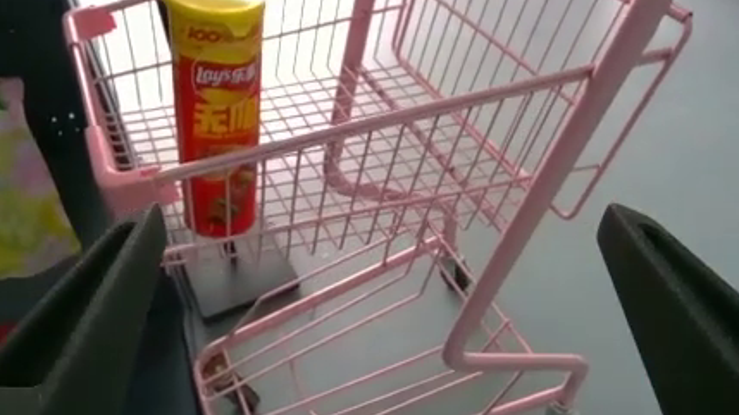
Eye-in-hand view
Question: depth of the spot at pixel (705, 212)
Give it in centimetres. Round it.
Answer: 160 centimetres

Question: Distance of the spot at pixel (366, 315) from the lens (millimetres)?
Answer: 1234 millimetres

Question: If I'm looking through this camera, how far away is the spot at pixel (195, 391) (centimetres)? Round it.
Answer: 92 centimetres

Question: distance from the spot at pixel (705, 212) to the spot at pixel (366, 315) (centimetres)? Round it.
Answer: 102 centimetres

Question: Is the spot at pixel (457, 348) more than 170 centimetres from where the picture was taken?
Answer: no

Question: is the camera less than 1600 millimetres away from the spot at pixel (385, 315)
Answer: yes

